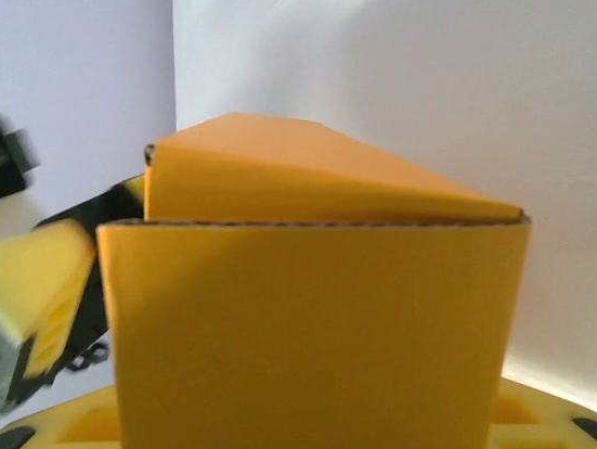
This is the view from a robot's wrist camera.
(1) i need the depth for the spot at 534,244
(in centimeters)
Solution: 13.8
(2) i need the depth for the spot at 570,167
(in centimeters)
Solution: 12.7
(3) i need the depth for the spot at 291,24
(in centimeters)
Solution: 27.6
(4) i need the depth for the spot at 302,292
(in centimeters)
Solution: 4.9
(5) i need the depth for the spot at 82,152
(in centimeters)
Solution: 61.5
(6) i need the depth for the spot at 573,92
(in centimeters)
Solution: 12.4
